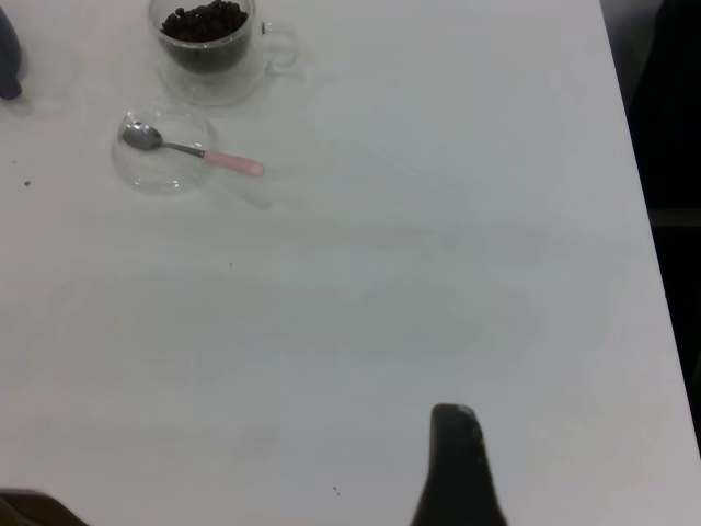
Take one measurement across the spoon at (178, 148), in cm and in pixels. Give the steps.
Real span ~ 12.6 cm
Opposite edges: (124, 130), (260, 176)
Span in the image = sqrt((260 - 124)**2 + (176 - 130)**2) = 144 px
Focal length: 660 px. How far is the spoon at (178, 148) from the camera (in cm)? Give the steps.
Depth = focal length * real span / span in the image = 660 * 12.6 / 144 = 57.8 cm
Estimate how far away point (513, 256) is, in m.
0.54
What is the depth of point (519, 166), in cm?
57.9
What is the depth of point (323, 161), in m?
0.57
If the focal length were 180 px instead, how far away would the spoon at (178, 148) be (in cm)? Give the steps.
Depth = focal length * real span / span in the image = 180 * 12.6 / 144 = 15.8 cm
